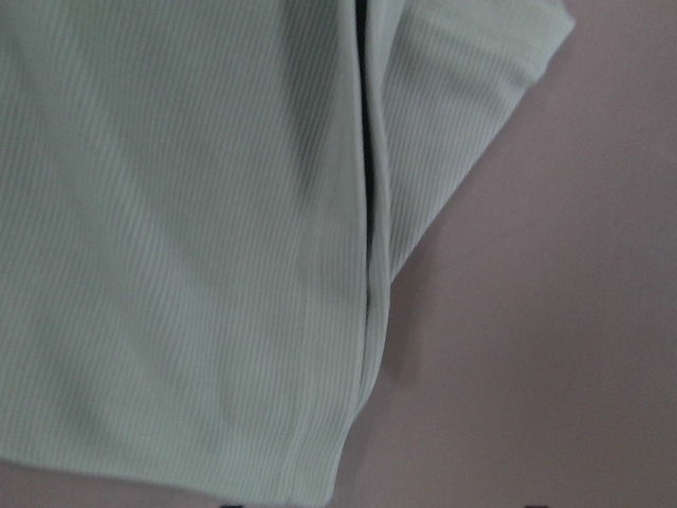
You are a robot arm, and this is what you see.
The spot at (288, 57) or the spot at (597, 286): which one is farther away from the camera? the spot at (597, 286)
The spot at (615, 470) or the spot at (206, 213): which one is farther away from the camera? the spot at (615, 470)
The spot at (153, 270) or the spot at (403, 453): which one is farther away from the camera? the spot at (403, 453)
